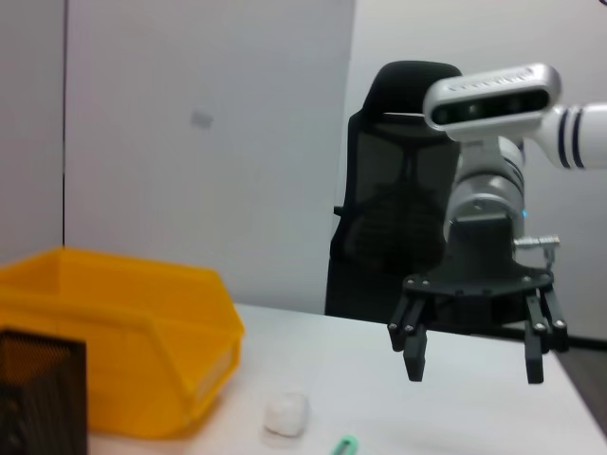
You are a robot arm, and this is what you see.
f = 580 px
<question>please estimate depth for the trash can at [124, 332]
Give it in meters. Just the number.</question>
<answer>0.468</answer>
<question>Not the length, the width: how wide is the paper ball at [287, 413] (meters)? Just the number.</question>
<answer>0.037</answer>
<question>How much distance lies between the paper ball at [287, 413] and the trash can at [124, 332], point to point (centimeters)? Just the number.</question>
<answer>15.8</answer>
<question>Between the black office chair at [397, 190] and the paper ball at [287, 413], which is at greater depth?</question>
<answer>black office chair</answer>
